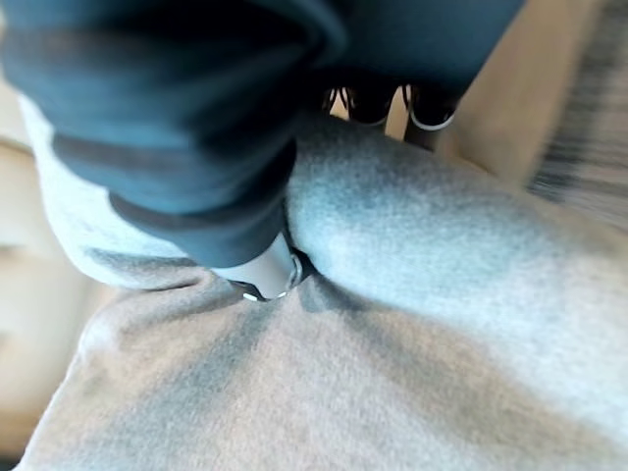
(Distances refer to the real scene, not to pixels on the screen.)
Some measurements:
- straight-line distance the point at (505,101) to the point at (520,276): 23.0 cm
- the point at (140,343)-the point at (559,269) closer to camera: The point at (559,269)
- the point at (297,435)–the point at (140,343) distance: 6.2 cm
- Euclidean distance the point at (559,269) to the point at (168,250): 11.2 cm
- distance camera to the point at (322,428): 8.6 cm
